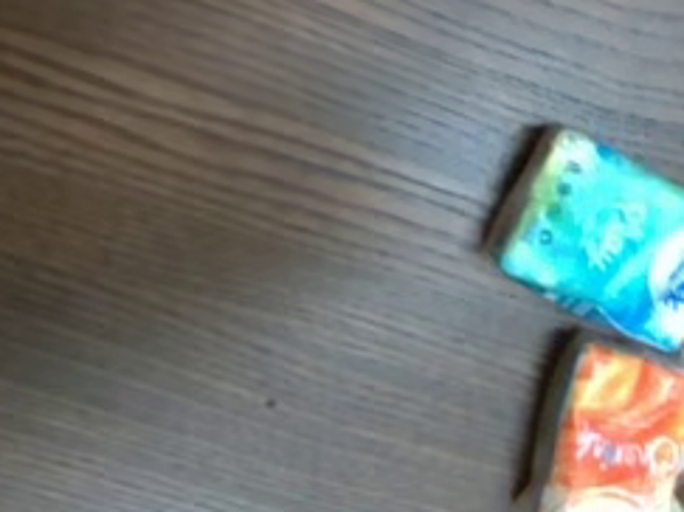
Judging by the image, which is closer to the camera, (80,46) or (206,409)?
(80,46)

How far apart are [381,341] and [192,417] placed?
0.071 metres

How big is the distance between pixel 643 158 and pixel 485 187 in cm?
5.9

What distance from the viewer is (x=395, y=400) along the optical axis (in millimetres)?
333

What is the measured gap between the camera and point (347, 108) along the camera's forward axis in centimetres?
31.4

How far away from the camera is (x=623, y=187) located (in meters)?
0.294

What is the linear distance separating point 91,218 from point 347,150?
0.287 feet

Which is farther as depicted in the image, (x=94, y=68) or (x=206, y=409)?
(x=206, y=409)

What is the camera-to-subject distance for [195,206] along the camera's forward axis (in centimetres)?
31.8

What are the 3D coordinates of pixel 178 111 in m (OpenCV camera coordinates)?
(-0.052, -0.048, 0.312)

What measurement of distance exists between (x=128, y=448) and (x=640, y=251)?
190 mm

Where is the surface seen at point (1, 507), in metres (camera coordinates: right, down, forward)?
(-0.116, 0.087, 0.333)

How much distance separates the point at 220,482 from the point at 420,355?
0.277ft

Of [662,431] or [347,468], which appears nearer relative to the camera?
[662,431]

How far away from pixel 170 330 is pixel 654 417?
0.563 feet

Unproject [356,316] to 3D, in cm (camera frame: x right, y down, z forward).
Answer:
(0.6, 2.2, 32.7)

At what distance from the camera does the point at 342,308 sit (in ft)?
1.070

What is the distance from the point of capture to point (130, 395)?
0.328 m

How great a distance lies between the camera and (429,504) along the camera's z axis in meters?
0.341

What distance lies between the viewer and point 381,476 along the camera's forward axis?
1.109ft

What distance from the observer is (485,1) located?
1.017 ft
